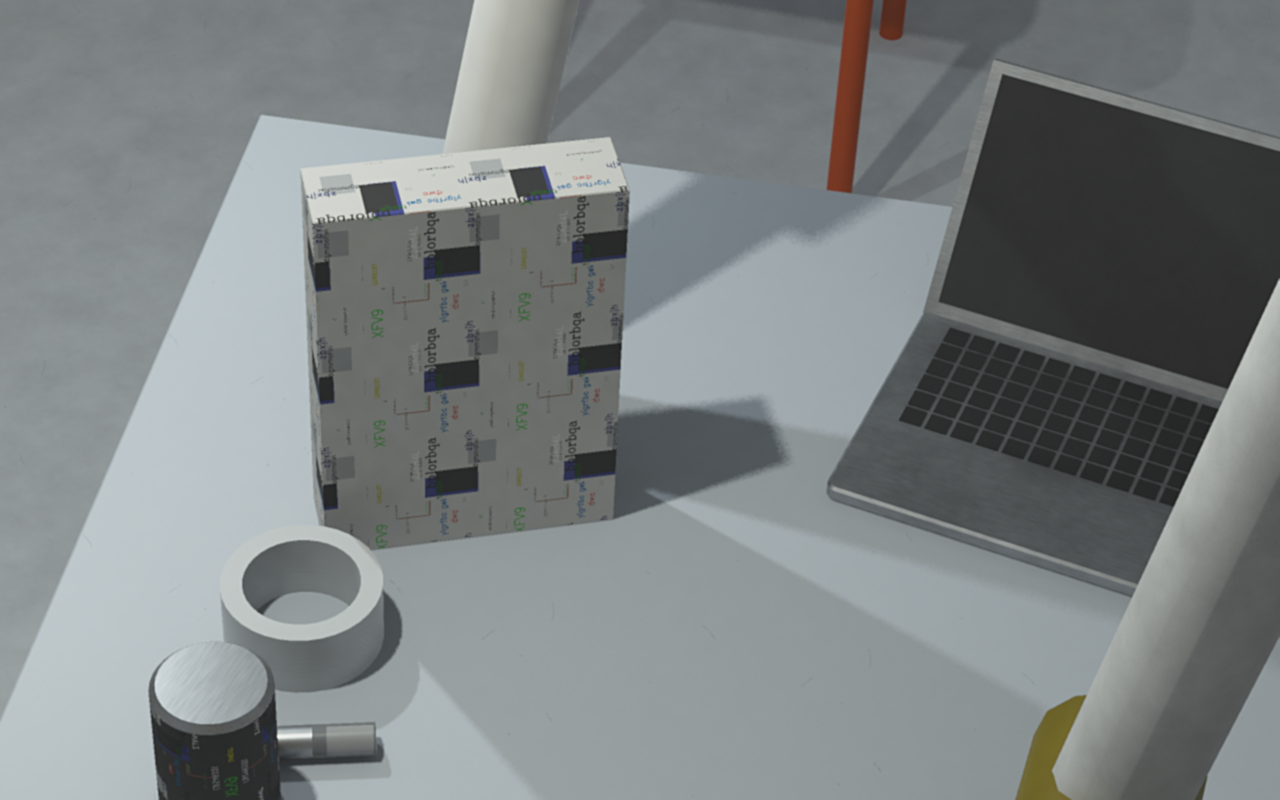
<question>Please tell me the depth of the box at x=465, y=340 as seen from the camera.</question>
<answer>I'd say 1.92 m.</answer>
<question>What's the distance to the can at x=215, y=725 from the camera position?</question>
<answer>I'd say 1.76 m.</answer>
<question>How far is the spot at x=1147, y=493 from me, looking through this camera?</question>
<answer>2.09 m from the camera.</answer>
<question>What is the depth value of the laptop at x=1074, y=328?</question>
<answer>That's 2.19 m.</answer>
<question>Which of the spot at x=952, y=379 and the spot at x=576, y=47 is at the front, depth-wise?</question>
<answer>The spot at x=952, y=379 is nearer.</answer>
